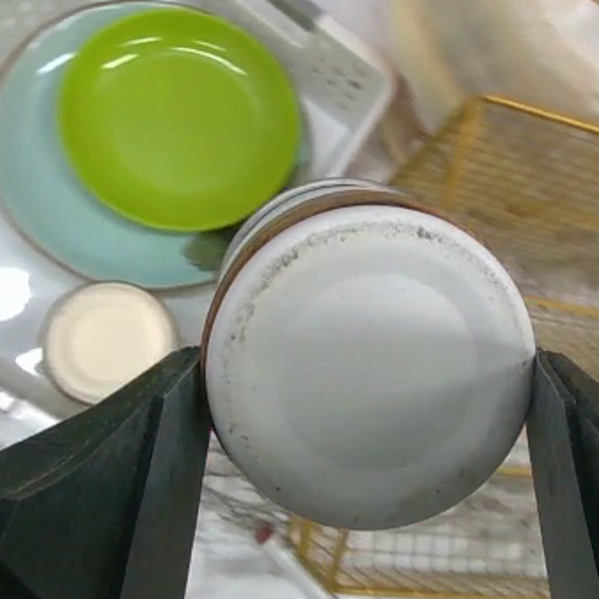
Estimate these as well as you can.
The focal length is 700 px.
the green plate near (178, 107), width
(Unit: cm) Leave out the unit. 15.1
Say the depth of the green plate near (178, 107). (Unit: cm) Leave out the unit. 46.1
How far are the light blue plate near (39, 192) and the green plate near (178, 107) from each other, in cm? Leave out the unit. 10.2
